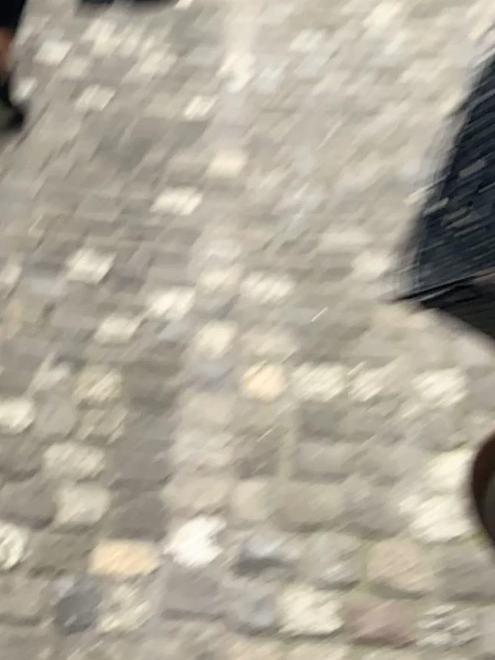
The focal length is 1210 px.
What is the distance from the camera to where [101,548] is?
1.89m

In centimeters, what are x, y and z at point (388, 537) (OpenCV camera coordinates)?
(22, 32, 195)

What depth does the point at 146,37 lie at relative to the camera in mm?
3622

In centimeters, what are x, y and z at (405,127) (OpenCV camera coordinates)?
(42, -54, 320)

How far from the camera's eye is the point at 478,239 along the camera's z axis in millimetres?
1089

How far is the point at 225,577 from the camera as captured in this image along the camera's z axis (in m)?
1.87

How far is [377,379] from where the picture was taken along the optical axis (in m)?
2.28

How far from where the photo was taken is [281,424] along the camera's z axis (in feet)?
7.10

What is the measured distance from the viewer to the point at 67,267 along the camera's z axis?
2.52 m

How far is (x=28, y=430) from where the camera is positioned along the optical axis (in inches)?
82.5

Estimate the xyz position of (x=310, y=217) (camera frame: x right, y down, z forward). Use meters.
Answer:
(0.14, -0.26, 2.77)

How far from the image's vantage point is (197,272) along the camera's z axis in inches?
100
